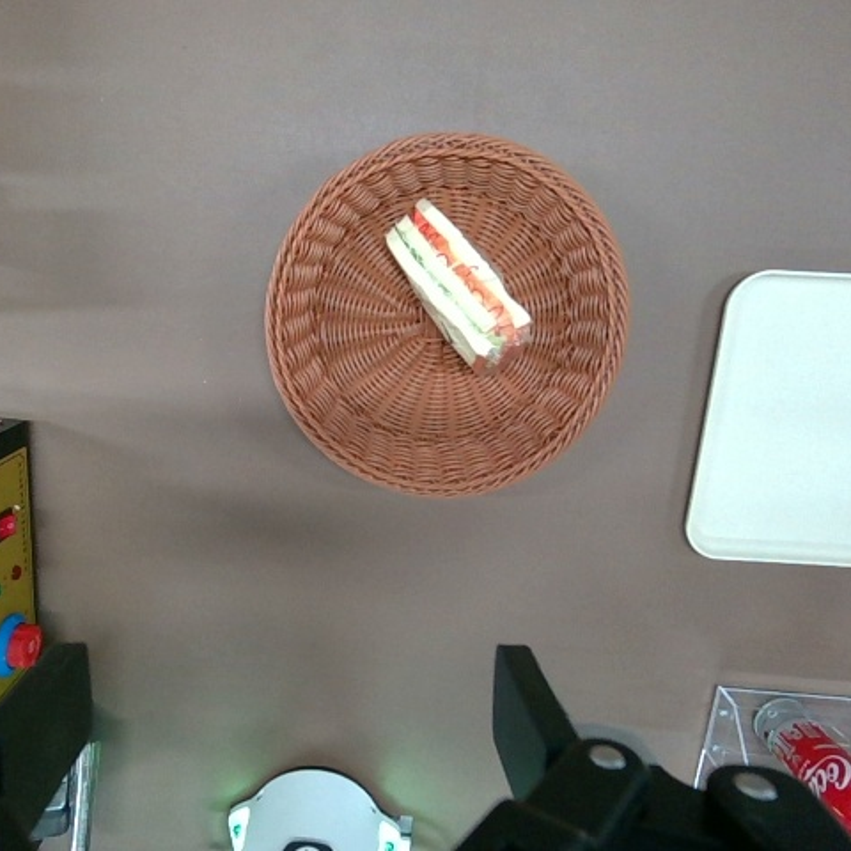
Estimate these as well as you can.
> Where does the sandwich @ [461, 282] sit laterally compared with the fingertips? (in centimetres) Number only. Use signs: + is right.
+9.7
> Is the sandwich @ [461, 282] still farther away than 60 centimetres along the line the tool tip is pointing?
No.
